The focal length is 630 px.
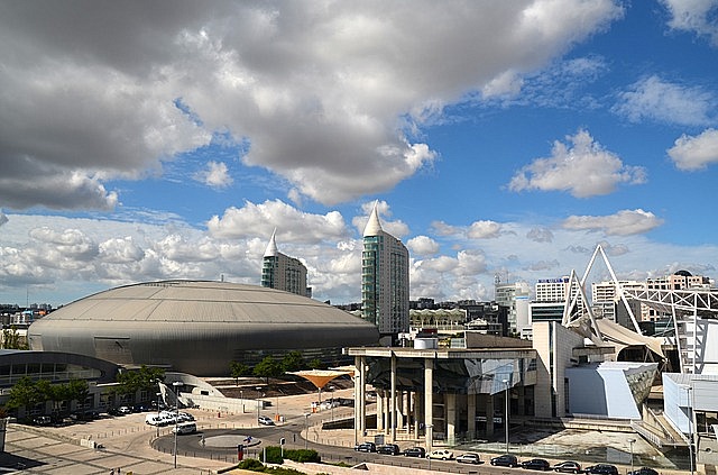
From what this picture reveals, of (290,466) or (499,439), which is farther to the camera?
(499,439)

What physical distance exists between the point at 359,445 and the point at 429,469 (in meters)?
15.0

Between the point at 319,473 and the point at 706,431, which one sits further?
the point at 706,431

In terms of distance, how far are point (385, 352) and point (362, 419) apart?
9.32 meters

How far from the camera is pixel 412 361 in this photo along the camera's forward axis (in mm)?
77312

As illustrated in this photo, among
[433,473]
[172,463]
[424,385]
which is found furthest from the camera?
[424,385]

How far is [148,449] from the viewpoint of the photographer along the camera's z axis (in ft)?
243

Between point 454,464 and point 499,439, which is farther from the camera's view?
point 499,439

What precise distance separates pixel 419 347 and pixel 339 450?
16.4 meters

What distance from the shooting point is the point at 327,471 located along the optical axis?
58938mm

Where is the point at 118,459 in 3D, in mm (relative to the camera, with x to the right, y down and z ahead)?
(-25911, 23918, 67688)

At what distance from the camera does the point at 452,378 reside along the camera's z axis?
76.8 m

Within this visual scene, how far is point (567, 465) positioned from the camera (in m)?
61.5

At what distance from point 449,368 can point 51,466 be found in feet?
147

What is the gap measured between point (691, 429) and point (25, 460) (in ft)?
232

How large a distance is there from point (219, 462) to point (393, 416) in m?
21.7

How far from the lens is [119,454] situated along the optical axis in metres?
70.9

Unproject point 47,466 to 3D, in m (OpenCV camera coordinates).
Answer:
(-31.59, 23.22, 63.78)

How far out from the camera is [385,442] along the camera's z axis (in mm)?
75812

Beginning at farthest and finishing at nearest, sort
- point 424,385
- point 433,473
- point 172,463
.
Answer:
point 424,385 > point 172,463 > point 433,473

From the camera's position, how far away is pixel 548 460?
6488 cm

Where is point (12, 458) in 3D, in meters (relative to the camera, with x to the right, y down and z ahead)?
(-36.72, 23.45, 66.69)

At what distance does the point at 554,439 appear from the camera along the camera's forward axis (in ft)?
257
